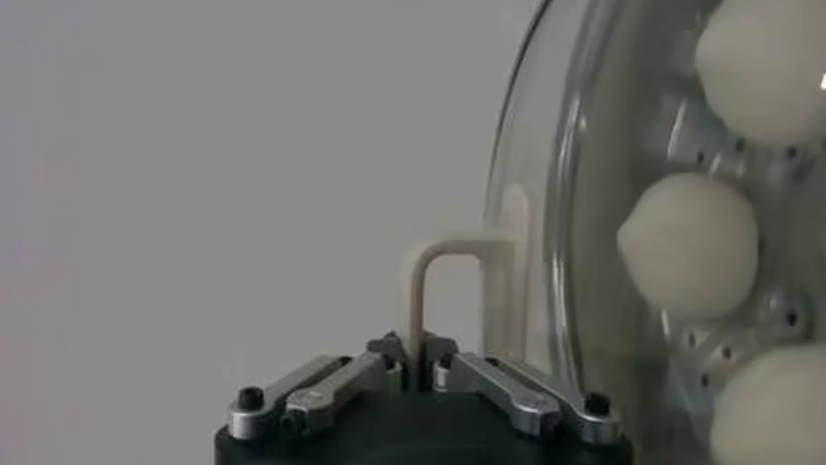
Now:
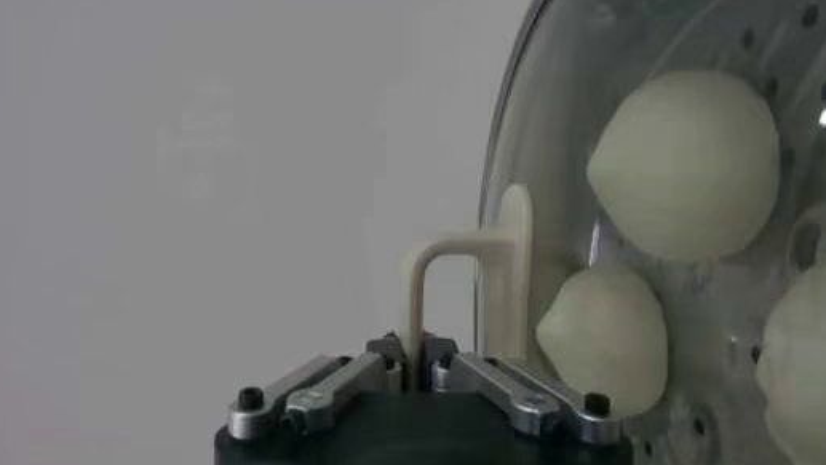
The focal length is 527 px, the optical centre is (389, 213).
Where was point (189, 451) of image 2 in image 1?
[235, 371]
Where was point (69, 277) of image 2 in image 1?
[128, 192]
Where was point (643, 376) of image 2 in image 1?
[733, 268]
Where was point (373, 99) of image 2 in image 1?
[435, 34]
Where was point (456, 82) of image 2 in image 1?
[519, 20]
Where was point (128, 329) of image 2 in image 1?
[182, 248]
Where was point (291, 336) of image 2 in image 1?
[341, 264]
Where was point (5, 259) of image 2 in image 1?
[68, 171]
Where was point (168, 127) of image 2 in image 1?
[231, 50]
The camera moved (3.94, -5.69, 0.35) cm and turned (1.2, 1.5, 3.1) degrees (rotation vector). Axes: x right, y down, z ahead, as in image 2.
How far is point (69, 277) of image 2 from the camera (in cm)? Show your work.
Match in image 1: (128, 192)
Lens distortion: small
With the camera's turn undone = (128, 192) rotated by (-1.2, -1.5, -3.1) degrees = (110, 218)
Shift in y = 218 - 277 = -59 px
Pixels from centre = 218 - 213 = 5 px
Depth = (focal length × move down - pixels from centre × move ahead) / shift = (527 × (-5.69) - 5 × 0.35) / (-59) = (-2998.63 - 1.75) / (-59) = -3000.38 / (-59) = 50.9 cm
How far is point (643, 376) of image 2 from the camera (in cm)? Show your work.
Match in image 1: (733, 268)
Lens distortion: small
With the camera's turn undone = (733, 268) rotated by (-1.2, -1.5, -3.1) degrees = (717, 260)
Shift in y = 260 - 376 = -116 px
Pixels from centre = 260 - 213 = 47 px
Depth = (focal length × move down - pixels from centre × move ahead) / shift = (527 × (-5.69) - 47 × 0.35) / (-116) = (-2998.63 - 16.45) / (-116) = -3015.08 / (-116) = 26.0 cm
